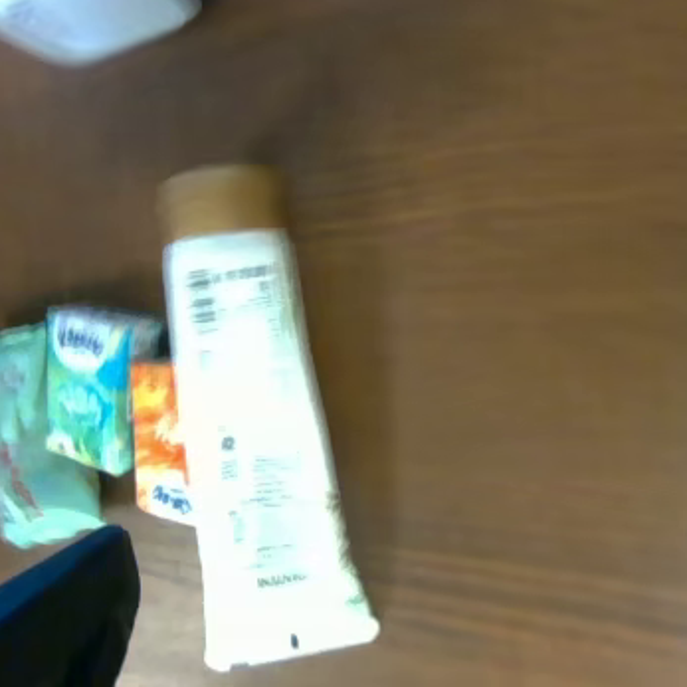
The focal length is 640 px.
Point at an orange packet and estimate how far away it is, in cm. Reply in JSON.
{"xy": [161, 472], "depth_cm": 30.1}
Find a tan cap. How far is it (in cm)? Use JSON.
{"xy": [222, 198], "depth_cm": 25.4}
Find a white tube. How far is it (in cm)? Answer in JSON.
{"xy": [286, 600], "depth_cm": 27.2}
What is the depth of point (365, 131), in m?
0.275
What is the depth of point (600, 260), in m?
0.243
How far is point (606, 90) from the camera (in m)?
0.237
